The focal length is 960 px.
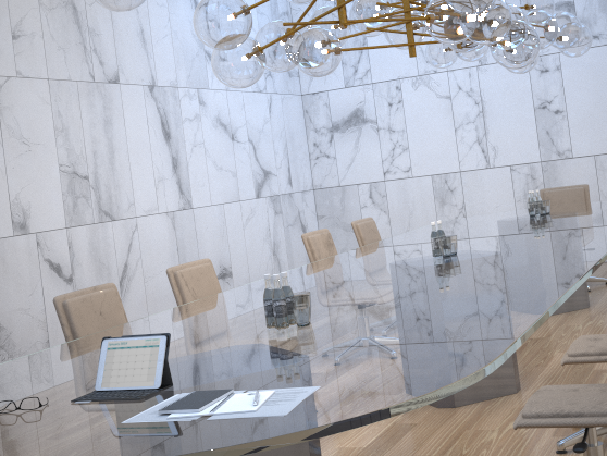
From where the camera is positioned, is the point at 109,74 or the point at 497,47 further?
the point at 109,74

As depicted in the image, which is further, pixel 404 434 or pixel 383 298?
pixel 404 434

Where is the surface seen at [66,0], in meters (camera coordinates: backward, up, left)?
(-8.37, 1.98, 2.06)

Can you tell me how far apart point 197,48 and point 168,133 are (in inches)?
47.2

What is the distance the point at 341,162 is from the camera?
12.4 meters

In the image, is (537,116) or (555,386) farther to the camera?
(537,116)

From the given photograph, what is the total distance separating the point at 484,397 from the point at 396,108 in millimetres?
6879

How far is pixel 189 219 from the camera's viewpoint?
9.86 meters

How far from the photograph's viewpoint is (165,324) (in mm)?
4405

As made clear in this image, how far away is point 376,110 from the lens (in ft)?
39.9

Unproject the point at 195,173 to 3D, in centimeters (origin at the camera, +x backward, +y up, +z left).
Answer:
(-1003, 57, 112)

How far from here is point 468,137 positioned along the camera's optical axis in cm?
1170

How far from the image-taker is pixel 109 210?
8.67 m

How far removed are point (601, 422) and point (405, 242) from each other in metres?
3.97

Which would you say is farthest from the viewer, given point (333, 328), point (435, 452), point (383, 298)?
point (435, 452)

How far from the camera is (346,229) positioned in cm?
1250

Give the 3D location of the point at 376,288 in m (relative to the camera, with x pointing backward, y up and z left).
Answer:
(-4.68, -0.29, -0.36)

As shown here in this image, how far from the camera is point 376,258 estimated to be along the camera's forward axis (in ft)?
20.6

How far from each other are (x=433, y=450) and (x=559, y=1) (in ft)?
25.1

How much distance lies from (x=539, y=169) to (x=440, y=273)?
6.81 meters

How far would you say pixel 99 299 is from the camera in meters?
4.99

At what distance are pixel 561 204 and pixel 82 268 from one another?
475 cm

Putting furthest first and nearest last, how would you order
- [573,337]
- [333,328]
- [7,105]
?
[7,105] > [573,337] > [333,328]
